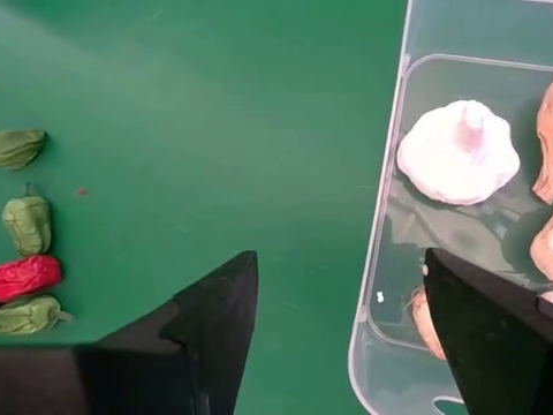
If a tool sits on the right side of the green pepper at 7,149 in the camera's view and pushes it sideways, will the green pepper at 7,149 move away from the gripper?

yes

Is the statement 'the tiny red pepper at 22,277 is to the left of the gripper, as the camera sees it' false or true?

true

